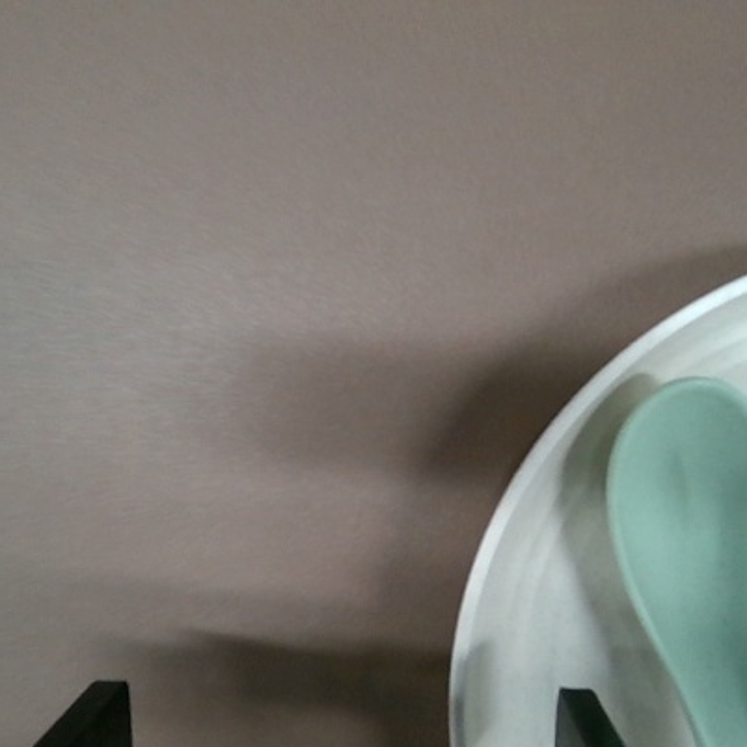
Which sideways error, right or left from the camera's view, does the gripper have when the spoon near <688, 474> is the reference?
A: left
B: right
A
If this photo were cropped to just its right half, would most of the plate near <546, 623> survive the crop?
A: yes
B: no
A
